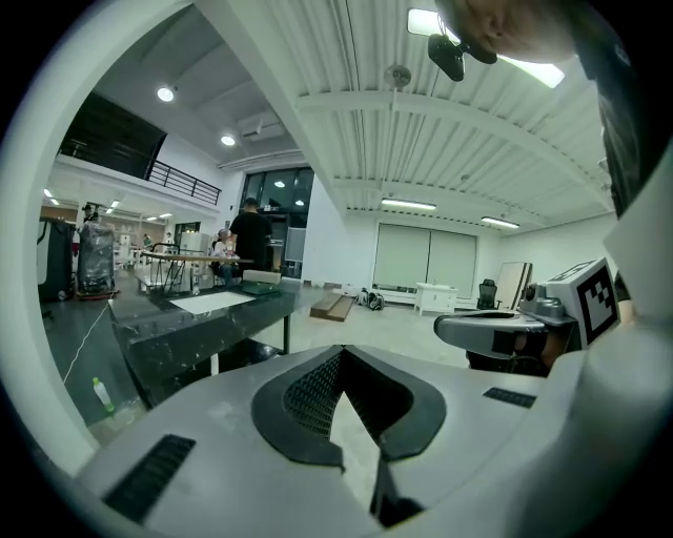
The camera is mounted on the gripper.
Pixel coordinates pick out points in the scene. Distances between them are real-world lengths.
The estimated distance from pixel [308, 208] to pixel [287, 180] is 1.51 m.
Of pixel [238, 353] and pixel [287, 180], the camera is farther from pixel [287, 180].
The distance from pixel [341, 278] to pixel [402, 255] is 2.06 m.
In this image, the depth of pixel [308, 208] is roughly 5.40 m.
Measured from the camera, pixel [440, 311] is 3.75 m away.
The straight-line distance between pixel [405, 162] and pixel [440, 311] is 3.66 m.
